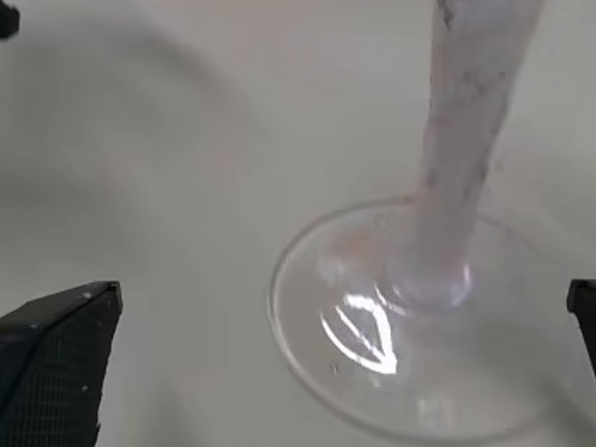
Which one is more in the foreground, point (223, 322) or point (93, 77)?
Point (223, 322) is nearer the lens.
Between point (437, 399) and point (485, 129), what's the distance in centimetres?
It's about 5.7 centimeters.
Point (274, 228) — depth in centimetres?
17.2 centimeters.
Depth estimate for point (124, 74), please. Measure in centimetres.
Depth: 22.2 centimeters.
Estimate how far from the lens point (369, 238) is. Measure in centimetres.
Around 16.9 centimeters.
